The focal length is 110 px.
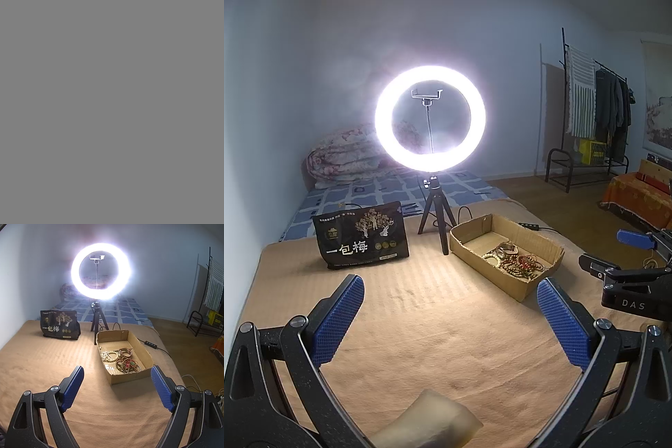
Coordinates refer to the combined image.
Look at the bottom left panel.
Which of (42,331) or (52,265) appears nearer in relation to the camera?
(42,331)

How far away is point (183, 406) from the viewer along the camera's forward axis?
0.049 metres

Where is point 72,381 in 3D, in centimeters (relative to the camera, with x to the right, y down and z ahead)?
(-3.7, 4.1, 8.5)

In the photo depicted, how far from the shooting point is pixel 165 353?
492 millimetres

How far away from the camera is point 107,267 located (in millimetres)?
378

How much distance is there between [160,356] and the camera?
1.539ft

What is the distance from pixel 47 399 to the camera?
60mm

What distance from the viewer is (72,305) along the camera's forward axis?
1.082m

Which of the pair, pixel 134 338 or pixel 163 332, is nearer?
pixel 134 338

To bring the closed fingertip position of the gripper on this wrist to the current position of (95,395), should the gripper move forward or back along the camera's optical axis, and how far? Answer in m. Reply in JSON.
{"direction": "forward", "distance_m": 0.163}

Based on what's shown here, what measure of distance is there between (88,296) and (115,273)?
0.165 m

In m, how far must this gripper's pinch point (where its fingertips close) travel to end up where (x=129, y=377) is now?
0.216

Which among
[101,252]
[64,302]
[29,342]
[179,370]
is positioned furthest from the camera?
[64,302]

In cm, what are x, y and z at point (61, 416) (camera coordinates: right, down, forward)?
(-3.3, 5.1, 4.7)

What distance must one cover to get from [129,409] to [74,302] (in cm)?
120.6

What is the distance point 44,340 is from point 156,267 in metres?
1.792

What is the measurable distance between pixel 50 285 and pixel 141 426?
50.28 inches

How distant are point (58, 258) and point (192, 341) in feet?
6.878

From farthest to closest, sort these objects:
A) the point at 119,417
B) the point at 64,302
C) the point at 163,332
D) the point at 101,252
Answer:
1. the point at 163,332
2. the point at 64,302
3. the point at 101,252
4. the point at 119,417

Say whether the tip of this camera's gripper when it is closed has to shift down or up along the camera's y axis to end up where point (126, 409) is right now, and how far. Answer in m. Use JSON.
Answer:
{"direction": "down", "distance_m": 0.175}

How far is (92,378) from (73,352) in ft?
0.549

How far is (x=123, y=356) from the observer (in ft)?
1.389

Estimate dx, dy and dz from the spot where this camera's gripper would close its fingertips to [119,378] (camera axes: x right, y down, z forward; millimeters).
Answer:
(16, 90, 178)

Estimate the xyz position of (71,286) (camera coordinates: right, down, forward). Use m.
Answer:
(-0.482, -0.582, 1.094)

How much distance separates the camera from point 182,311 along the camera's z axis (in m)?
1.730

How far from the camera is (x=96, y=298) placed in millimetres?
460
